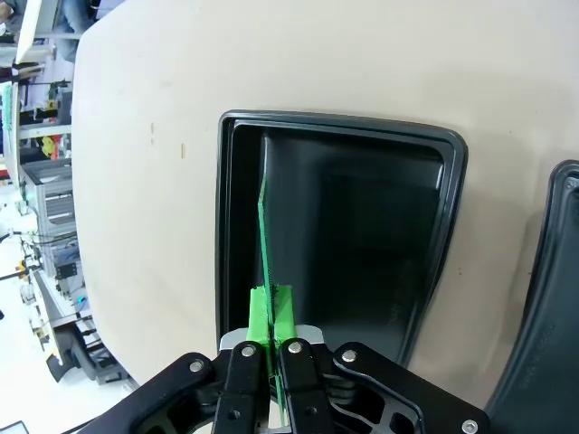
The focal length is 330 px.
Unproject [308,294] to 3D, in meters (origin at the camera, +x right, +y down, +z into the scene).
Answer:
(0.011, 0.045, 0.209)

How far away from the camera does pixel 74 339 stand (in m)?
2.31

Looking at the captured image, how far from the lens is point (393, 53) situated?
147 millimetres

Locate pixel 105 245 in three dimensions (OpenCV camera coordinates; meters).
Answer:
(-0.270, 0.031, 0.426)

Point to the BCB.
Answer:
(264, 245)

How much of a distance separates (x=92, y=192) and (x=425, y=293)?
0.47 meters

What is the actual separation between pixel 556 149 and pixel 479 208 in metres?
0.05

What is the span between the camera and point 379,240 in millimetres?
172

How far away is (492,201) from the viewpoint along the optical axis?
0.436 feet

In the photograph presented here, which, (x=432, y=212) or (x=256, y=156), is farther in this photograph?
(x=256, y=156)

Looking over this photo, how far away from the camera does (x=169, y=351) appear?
0.36m

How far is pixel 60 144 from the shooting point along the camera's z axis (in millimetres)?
2948

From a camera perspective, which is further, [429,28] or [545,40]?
[429,28]

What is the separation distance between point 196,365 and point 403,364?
0.388ft

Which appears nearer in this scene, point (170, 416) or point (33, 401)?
point (170, 416)

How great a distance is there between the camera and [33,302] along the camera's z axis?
169.0 cm

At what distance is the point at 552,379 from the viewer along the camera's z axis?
0.390 feet

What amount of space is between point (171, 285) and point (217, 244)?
147 mm
